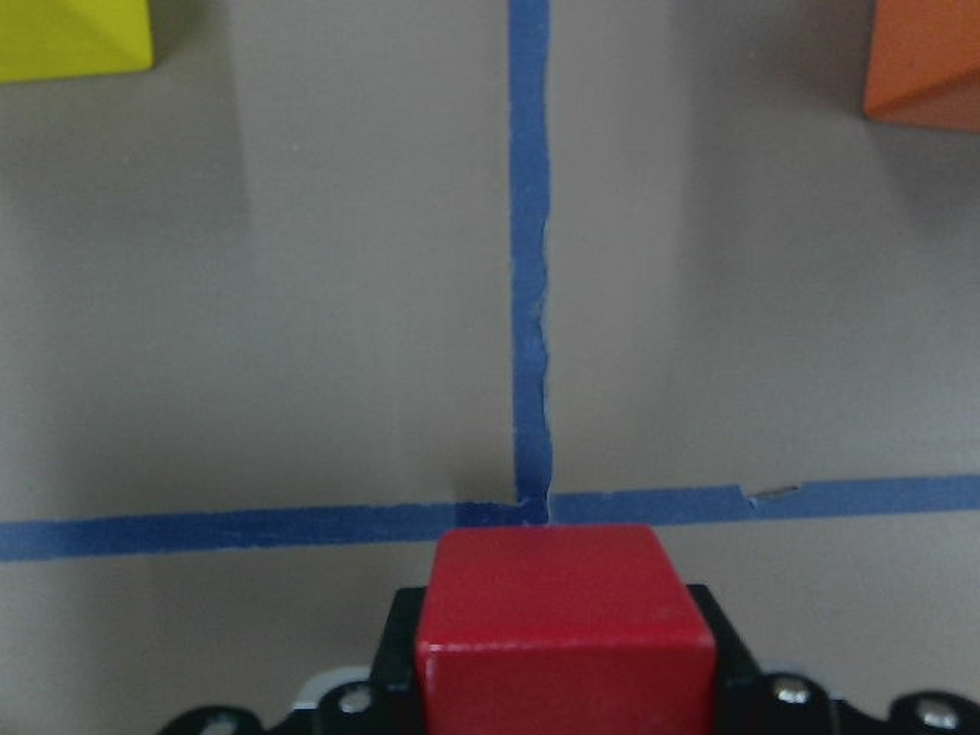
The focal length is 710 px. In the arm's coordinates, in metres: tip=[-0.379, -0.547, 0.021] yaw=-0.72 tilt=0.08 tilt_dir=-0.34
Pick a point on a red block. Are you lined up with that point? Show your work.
Red block: at (556, 631)
Going straight down, the gripper lands at: (549, 624)
Offset right in the picture ~ -0.005 m
Offset up in the picture ~ 0.019 m
Picture right, in the arm's axes = (cos(yaw), sin(yaw)) = (cos(-0.72), sin(-0.72)) = (0.752, -0.659)
Picture up, in the arm's axes = (-sin(yaw), cos(yaw)) = (0.659, 0.752)
Move = offset right * picture right + offset up * picture up = -0.005 * (0.752, -0.659) + 0.019 * (0.659, 0.752) = (0.009, 0.018) m
New position = tip + move = (-0.379, -0.547) + (0.009, 0.018) = (-0.370, -0.529) m
Distance to move = sqrt(0.009**2 + 0.018**2) = 0.02012 m
Lined up (within 0.02 m)? 0.02012 >= 0.02, so no
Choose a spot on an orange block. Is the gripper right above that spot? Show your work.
Orange block: at (924, 69)
Going straight down, the gripper lands at: (549, 624)
Offset right in the picture ~ 0.082 m
Offset up in the picture ~ 0.121 m
Picture right, in the arm's axes = (cos(yaw), sin(yaw)) = (cos(-0.72), sin(-0.72)) = (0.752, -0.659)
Picture up, in the arm's axes = (-sin(yaw), cos(yaw)) = (0.659, 0.752)
Move = offset right * picture right + offset up * picture up = 0.082 * (0.752, -0.659) + 0.121 * (0.659, 0.752) = (0.141, 0.037) m
New position = tip + move = (-0.379, -0.547) + (0.141, 0.037) = (-0.238, -0.510) m
Distance to move = sqrt(0.141**2 + 0.037**2) = 0.146 m
Lined up (within 0.02 m)? 0.146 >= 0.02, so no
